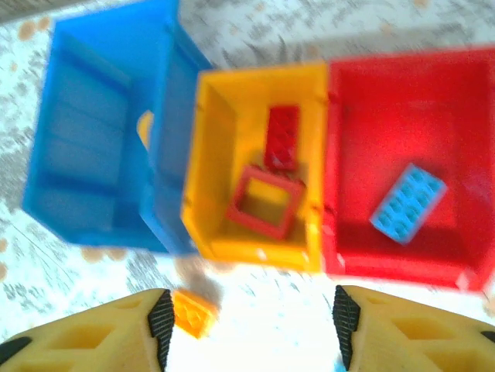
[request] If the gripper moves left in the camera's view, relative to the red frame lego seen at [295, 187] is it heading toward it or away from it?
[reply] away from it
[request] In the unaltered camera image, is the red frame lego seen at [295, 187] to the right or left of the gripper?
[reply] right
